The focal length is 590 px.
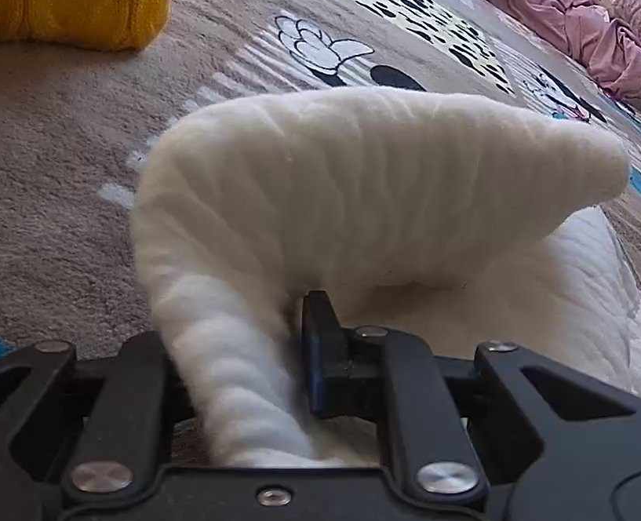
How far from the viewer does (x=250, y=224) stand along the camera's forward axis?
0.126 metres

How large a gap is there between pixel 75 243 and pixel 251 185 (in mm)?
88

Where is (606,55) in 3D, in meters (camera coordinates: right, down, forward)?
(0.705, -0.469, 1.237)

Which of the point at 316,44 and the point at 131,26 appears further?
the point at 316,44

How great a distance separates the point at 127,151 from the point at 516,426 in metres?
0.195

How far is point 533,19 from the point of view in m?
1.227

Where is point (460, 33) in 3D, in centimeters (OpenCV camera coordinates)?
(20.4, -31.6, 77.1)

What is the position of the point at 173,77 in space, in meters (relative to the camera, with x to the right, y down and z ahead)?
(-0.077, -0.096, 0.291)

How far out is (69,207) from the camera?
0.193 meters

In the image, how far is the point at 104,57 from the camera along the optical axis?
27.3 cm

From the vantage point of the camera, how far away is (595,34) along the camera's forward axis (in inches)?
49.34

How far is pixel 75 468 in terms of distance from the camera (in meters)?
0.064

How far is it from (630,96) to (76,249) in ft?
4.563

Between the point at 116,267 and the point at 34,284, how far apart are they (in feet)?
0.100

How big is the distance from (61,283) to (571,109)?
2.634ft

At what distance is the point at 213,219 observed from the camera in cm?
12.3

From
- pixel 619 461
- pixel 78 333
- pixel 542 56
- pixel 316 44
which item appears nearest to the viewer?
pixel 619 461

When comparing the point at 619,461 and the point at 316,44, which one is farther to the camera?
the point at 316,44

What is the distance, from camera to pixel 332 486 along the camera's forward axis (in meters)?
0.065

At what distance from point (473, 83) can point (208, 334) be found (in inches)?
21.89

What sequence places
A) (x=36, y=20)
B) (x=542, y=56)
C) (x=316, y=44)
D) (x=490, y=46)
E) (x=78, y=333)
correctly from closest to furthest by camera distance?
(x=78, y=333)
(x=36, y=20)
(x=316, y=44)
(x=490, y=46)
(x=542, y=56)

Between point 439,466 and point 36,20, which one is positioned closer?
point 439,466

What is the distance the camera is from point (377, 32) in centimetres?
54.7
